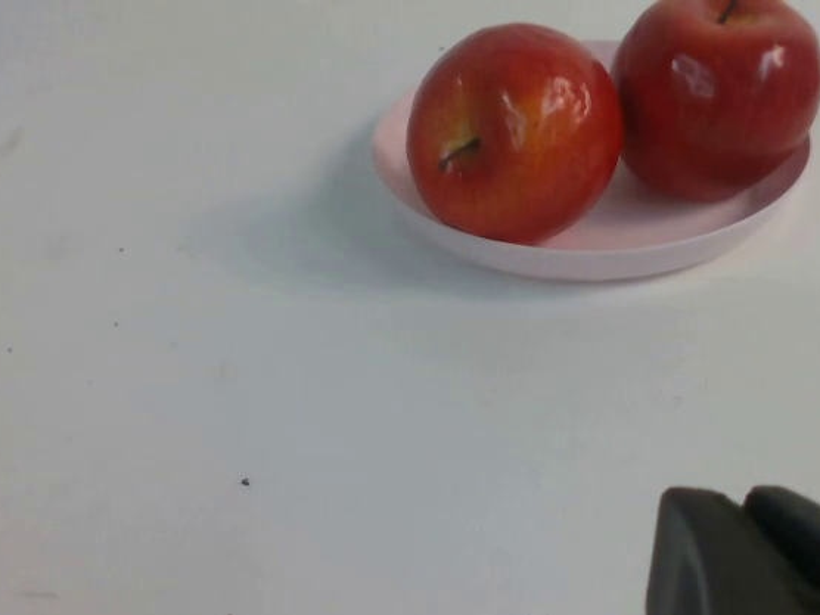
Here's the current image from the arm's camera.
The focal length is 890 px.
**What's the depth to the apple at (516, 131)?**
Maybe 30.5 cm.

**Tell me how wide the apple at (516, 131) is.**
About 7.7 cm.

